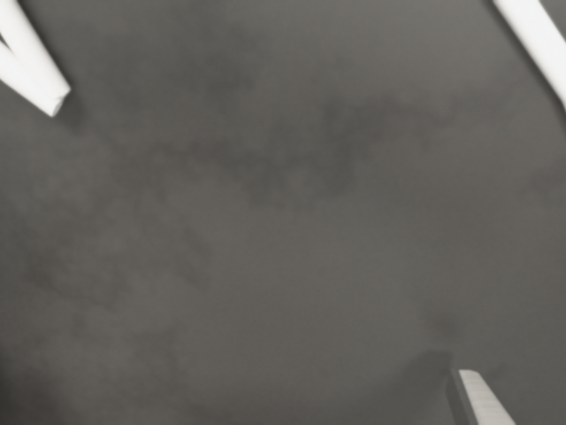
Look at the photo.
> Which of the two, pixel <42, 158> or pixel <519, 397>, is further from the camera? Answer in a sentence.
I think pixel <519, 397>.
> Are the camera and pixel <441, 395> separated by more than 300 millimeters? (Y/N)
N.
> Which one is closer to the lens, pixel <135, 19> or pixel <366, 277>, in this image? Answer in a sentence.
That's pixel <135, 19>.
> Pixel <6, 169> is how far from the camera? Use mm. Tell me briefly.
Around 107 millimeters.
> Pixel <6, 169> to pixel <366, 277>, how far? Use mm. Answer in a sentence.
It's about 69 millimeters.
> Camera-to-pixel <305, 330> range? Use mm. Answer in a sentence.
It's 123 millimeters away.
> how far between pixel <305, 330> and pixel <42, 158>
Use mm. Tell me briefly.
Close to 60 millimeters.
